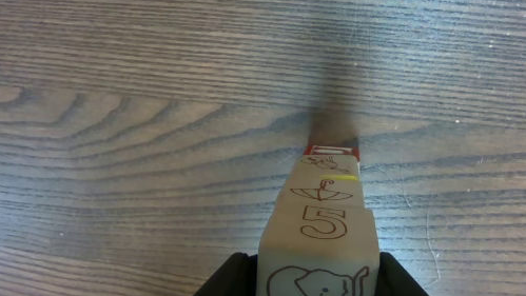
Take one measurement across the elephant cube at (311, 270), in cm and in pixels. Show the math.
Physical span ≈ 2.9 cm
Opposite edges: (259, 267), (375, 275)
Span in the image = √((375 − 259)² + (275 − 267)²) = 116 px
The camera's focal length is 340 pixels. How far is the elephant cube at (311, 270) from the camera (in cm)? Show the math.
Distance from the camera = focal length × physical span ÷ span in the image = 340 × 2.9 ÷ 116 = 8.5 cm
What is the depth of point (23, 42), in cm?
20.6
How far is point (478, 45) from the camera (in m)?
0.175
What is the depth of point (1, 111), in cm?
22.0
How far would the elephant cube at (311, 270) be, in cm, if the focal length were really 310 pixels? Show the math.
Distance from the camera = focal length × physical span ÷ span in the image = 310 × 2.9 ÷ 116 = 7.8 cm
